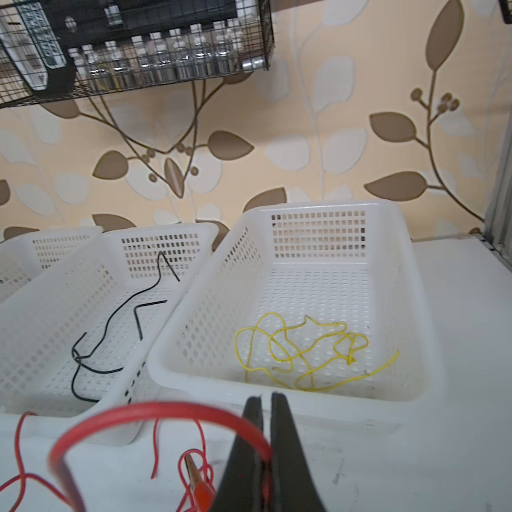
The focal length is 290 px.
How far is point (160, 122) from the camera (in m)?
0.517
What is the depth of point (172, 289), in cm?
54.6
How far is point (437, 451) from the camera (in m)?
0.265
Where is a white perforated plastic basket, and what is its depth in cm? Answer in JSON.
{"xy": [321, 260], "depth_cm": 52.3}
